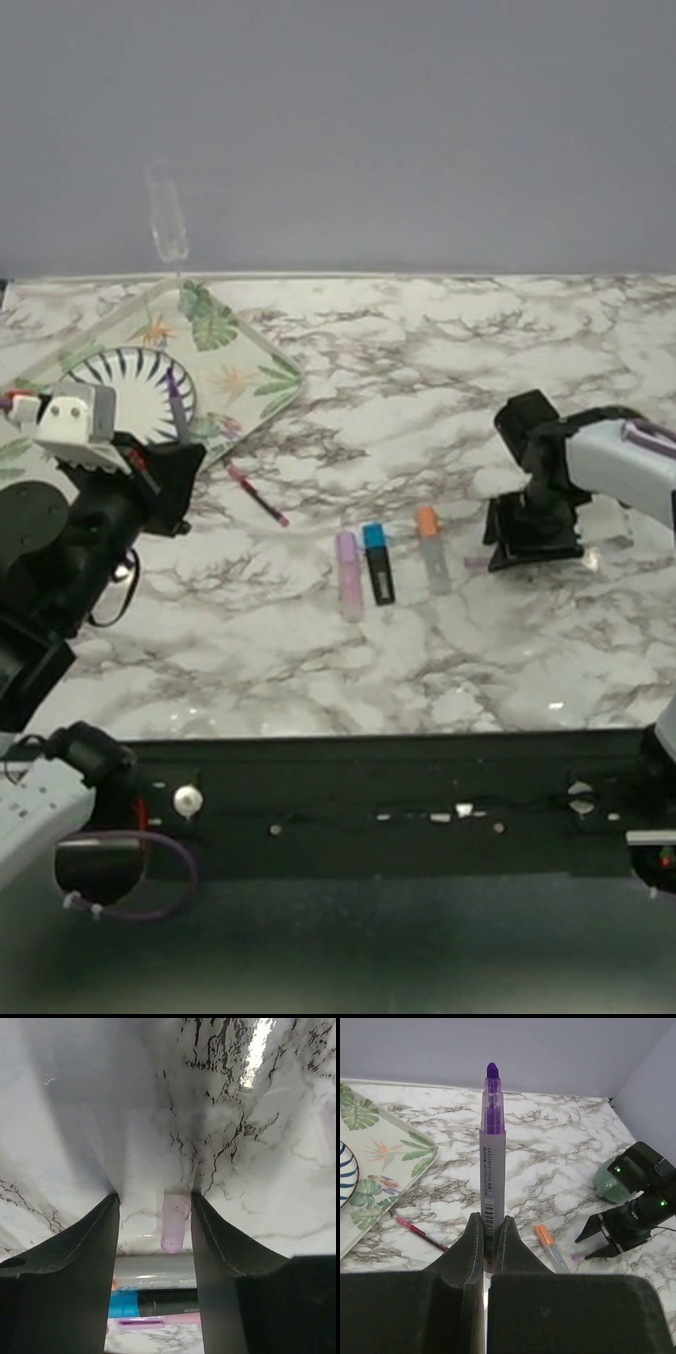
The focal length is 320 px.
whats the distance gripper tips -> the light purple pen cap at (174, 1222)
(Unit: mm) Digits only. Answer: 24
